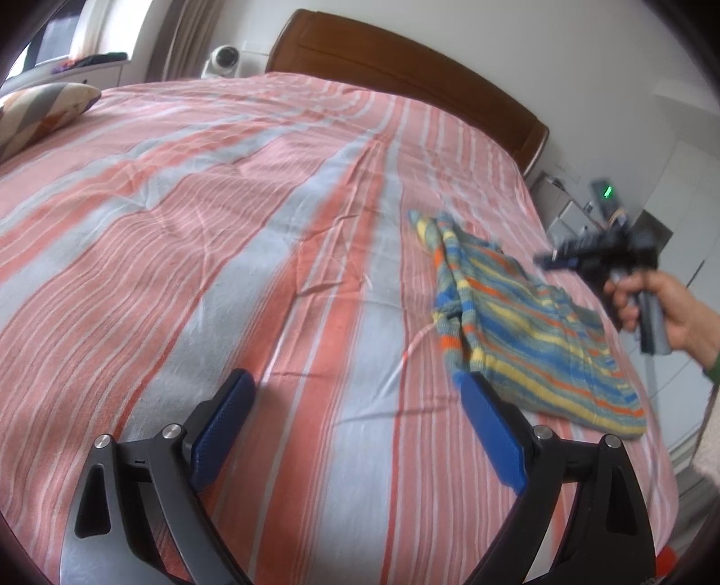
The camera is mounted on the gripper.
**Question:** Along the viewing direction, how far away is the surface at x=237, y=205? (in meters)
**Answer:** roughly 0.171 meters

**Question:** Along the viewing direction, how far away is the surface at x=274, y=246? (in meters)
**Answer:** roughly 0.158 meters

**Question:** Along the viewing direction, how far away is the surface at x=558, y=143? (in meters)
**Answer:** roughly 1.314 meters

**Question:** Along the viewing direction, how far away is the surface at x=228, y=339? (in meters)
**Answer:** roughly 0.104 meters

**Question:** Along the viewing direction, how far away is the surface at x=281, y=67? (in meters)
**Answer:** roughly 1.208 meters

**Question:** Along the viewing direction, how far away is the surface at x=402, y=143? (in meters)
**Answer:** roughly 0.756 meters

